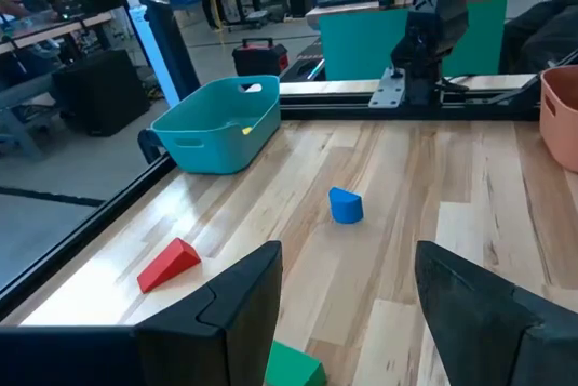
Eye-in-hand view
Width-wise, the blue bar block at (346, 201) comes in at 1.3 in.
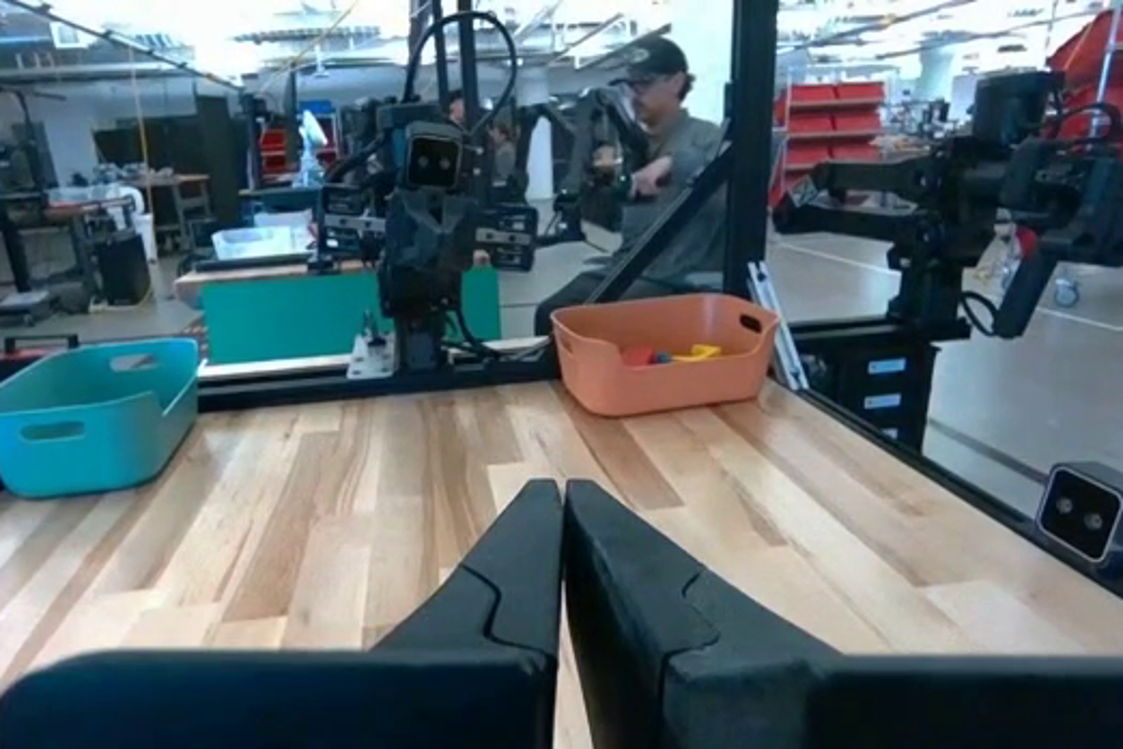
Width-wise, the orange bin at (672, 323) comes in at 7.9 in.
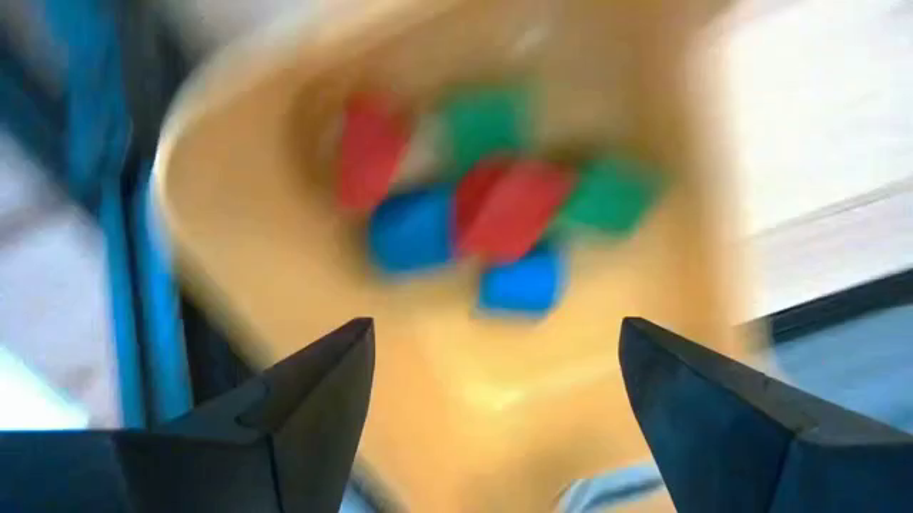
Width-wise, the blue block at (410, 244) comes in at 1.3 in.
